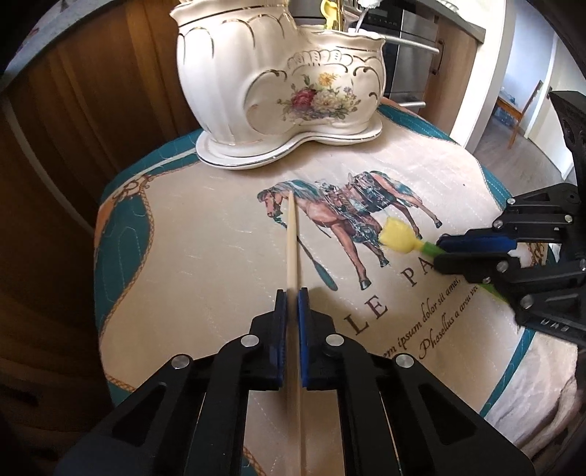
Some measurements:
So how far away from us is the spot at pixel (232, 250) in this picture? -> Roughly 15 centimeters.
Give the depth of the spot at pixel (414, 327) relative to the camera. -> Roughly 11 centimeters.
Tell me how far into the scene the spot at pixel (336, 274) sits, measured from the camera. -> Depth: 14 centimeters.
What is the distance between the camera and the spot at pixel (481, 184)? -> I'd estimate 18 centimeters.
